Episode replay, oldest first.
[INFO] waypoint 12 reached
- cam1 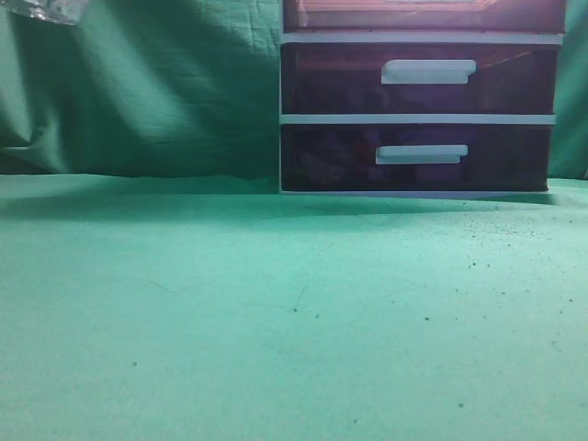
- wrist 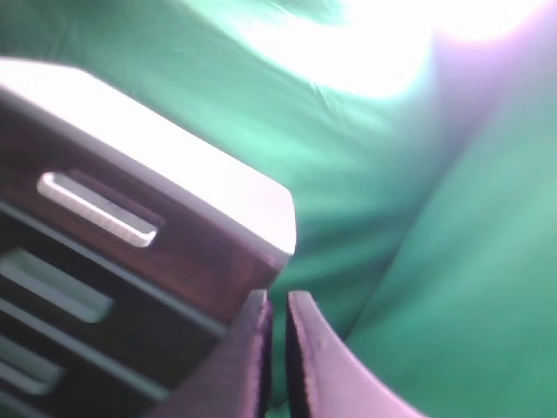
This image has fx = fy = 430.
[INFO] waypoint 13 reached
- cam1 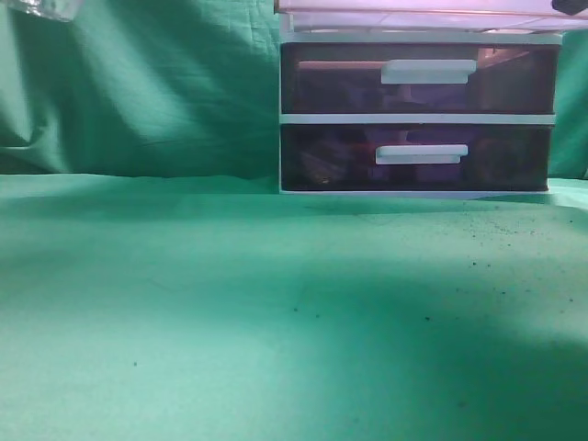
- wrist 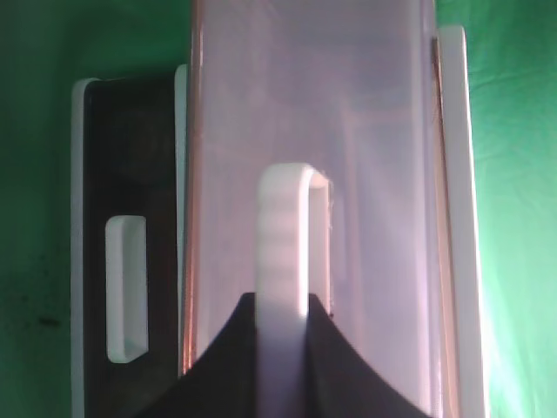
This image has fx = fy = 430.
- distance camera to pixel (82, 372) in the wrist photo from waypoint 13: 287 mm
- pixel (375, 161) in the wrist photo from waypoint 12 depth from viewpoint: 586 mm
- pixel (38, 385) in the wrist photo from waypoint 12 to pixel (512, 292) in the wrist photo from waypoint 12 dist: 484 mm
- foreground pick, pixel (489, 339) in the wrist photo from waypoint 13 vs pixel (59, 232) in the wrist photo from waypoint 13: Pixel (59, 232) in the wrist photo from waypoint 13
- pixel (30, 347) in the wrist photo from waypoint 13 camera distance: 296 mm
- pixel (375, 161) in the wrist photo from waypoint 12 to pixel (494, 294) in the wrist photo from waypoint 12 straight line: 219 mm
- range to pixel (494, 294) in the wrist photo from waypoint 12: 472 mm
